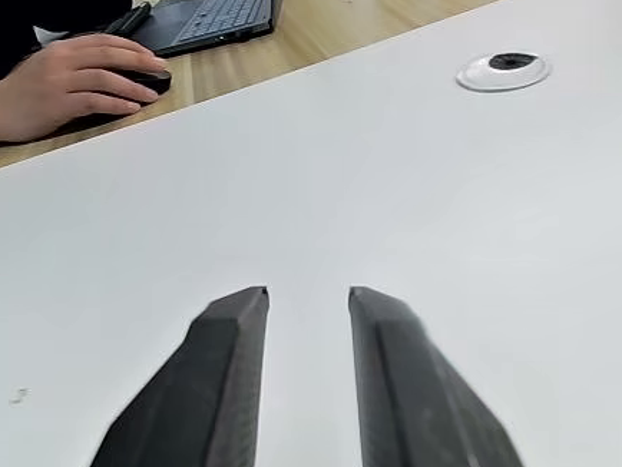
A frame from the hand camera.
How much depth separates the spot at pixel (230, 40) from the laptop at (214, 2), in cm? Digits only.
11.1
The spot at pixel (420, 42) is how far from the laptop at (214, 2), in cm? Digits only.
36.2
Depth of the spot at pixel (235, 58) from the viewer, in cm? Digits only.
43.3
From the viewpoint of this shot, is the spot at pixel (152, 403) under 3 centimeters away? Write 1 for yes and 0 for no.
0
